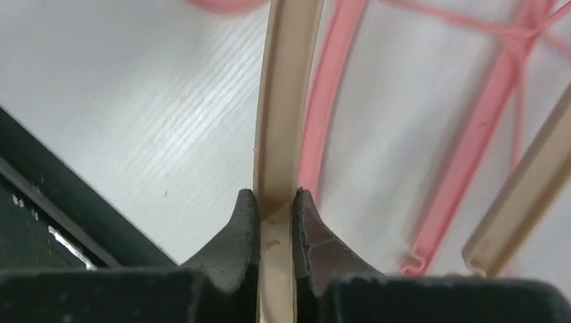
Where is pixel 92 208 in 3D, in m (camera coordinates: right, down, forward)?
(-0.134, 0.033, 0.273)

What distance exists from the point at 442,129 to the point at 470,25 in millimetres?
62

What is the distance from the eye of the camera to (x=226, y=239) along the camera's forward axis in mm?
95

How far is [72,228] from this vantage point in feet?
0.907

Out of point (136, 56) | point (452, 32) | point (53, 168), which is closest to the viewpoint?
point (452, 32)

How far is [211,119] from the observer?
252mm

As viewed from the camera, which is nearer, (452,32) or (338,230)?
(452,32)

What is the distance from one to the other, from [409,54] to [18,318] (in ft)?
0.776

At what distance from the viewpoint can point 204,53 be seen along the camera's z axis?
246 mm

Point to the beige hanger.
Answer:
[285, 70]

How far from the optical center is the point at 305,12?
0.362ft

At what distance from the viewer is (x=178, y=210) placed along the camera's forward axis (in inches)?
10.42

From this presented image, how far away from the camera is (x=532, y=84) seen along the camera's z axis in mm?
230

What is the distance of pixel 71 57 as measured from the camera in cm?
25.5

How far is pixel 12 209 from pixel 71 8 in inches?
5.73

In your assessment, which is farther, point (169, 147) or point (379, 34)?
point (169, 147)

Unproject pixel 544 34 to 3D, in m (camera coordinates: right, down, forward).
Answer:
(0.150, -0.074, 0.225)

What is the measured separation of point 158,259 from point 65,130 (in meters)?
0.109
